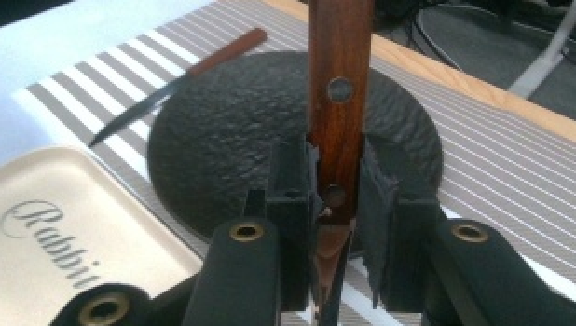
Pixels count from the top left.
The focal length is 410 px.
[request] For the log: distance between the wooden-handled steel fork at 340,66 and the point at 427,176?
[reply] 210 millimetres.
[request] Tell me the distance from the viewpoint to the point at 427,176.
[reply] 271 millimetres.
[request] how far away is the point at 144,38 from the camera in this shot
[reply] 416 millimetres.
[request] Please estimate how far the point at 276,203 lies from the point at 507,179.
[reply] 281 millimetres.
[request] Estimate depth: the wooden-handled steel fork at 340,66.
[reply] 79 millimetres.
